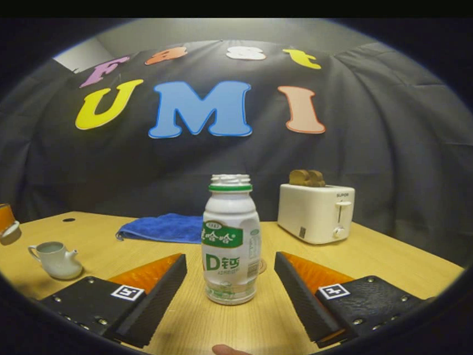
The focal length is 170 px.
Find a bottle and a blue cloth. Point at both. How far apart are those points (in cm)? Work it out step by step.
Bottle: pixel (230, 220), depth ≈ 15.3 cm
Blue cloth: pixel (176, 228), depth ≈ 41.2 cm
Gap across the image ≈ 13.3 cm
Depth gap = 41.2 - 15.3 = 25.9 cm
Distance = sqrt(gap across the image^2 + depth gap^2) = sqrt(13.3^2 + 25.9^2) = 29.1 cm
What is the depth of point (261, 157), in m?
0.528
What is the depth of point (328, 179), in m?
0.526
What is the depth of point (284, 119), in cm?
49.4
